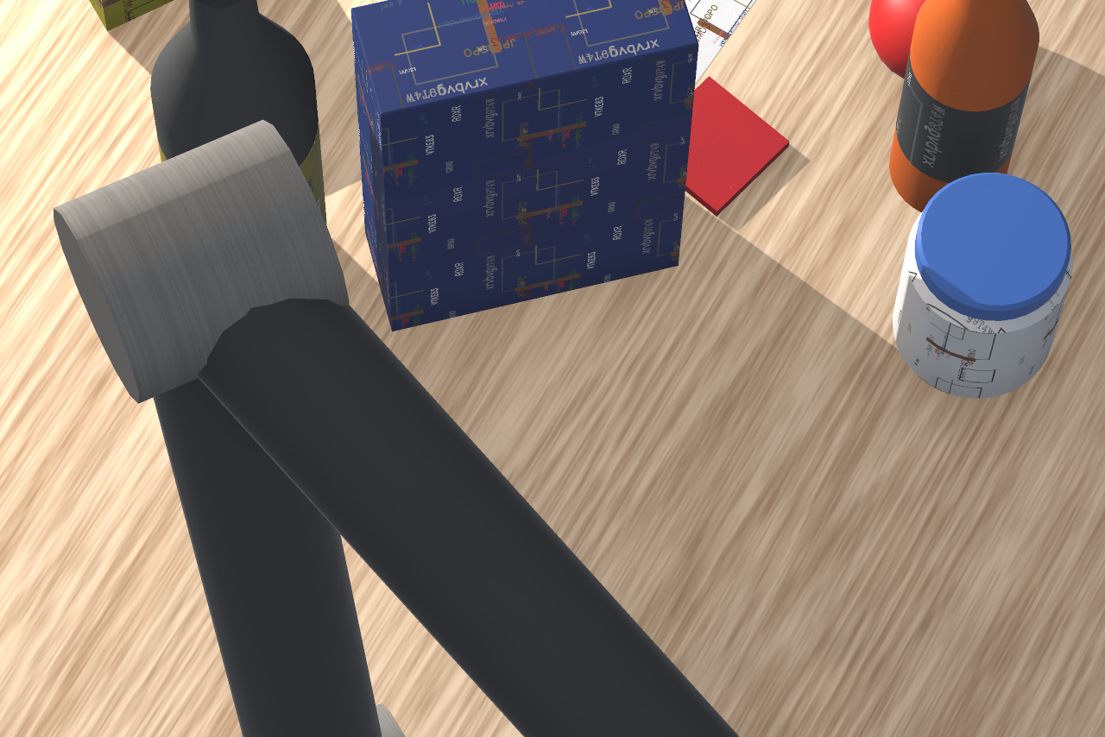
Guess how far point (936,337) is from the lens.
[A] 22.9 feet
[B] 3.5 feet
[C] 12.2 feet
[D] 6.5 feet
D
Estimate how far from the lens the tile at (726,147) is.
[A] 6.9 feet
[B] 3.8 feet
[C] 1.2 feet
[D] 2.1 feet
A
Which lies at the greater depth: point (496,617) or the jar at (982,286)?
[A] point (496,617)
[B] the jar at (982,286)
B
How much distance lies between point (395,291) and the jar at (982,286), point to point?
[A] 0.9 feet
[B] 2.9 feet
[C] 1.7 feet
A
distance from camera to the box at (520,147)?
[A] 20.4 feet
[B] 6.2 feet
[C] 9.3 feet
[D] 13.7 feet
B
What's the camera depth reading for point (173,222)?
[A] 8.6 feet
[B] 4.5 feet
B
